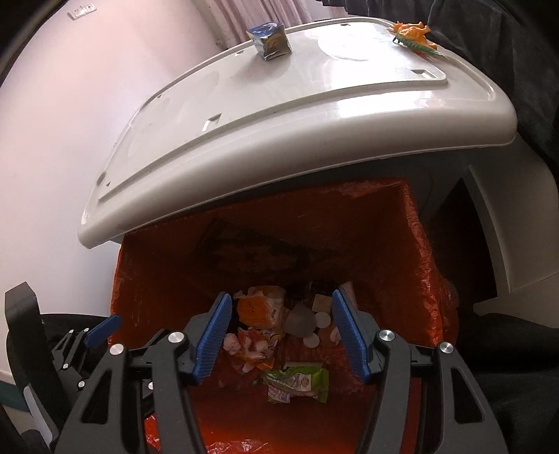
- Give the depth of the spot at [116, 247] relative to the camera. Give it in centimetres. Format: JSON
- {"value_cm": 56.1}
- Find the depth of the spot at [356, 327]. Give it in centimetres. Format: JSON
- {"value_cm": 8.3}
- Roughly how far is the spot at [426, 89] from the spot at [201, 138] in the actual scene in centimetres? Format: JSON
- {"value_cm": 22.7}
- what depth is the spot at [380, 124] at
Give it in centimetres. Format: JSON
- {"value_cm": 12.4}
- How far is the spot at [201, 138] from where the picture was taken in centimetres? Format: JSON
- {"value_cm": 18.9}
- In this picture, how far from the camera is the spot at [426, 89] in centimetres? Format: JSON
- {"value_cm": 12.7}
